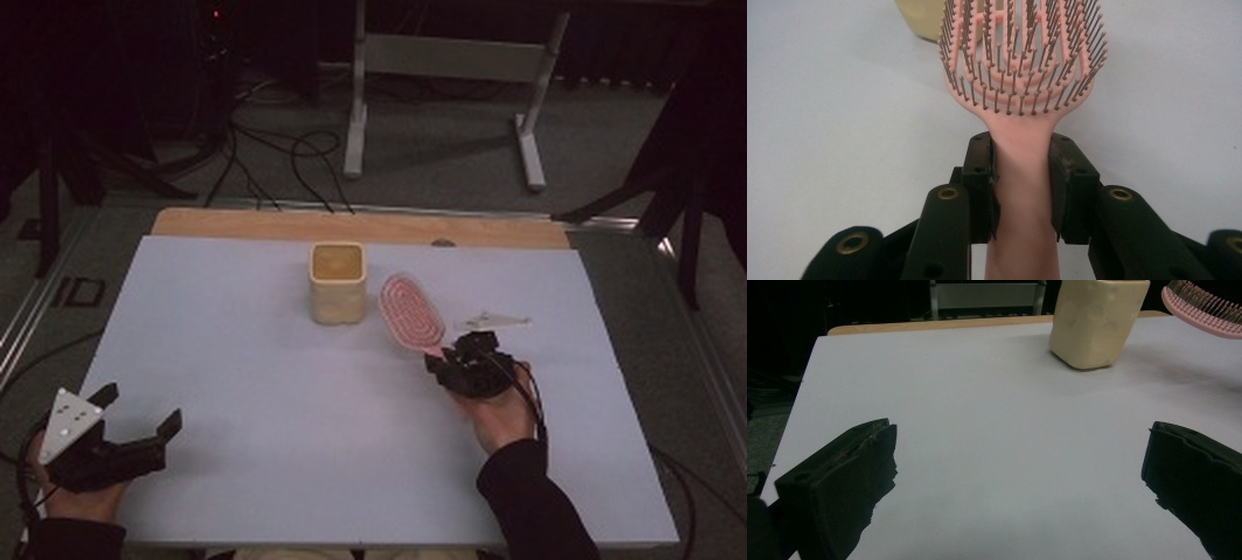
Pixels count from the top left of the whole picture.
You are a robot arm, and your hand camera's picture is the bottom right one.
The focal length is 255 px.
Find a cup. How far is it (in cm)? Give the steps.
Pixel: (1097, 320)
Endpoints: (1053, 324), (1133, 324)
Apparent span = 1133 - 1053 = 80 px
Actual span ≈ 9.9 cm
Depth = focal length × actual span / apparent span = 255 × 9.9 / 80 = 31.6 cm
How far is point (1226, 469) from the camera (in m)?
0.062
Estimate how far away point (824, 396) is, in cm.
25.9
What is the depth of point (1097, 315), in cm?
29.3
